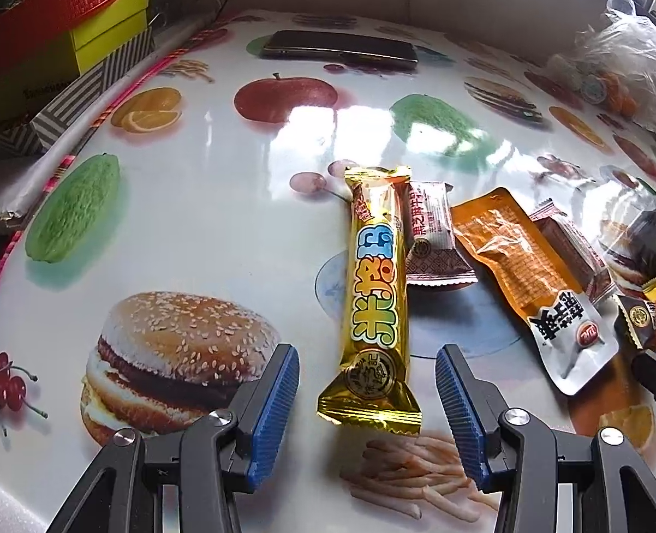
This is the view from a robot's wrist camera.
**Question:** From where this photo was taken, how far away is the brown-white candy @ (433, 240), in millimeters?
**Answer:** about 149 millimeters

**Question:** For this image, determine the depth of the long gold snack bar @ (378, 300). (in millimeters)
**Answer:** about 120 millimeters

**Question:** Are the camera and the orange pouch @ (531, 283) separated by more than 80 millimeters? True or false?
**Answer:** true

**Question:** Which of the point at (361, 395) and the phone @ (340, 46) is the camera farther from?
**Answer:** the phone @ (340, 46)

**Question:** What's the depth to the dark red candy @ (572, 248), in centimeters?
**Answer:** about 15.6 centimeters

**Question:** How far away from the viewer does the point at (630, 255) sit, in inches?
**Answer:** about 7.1 inches

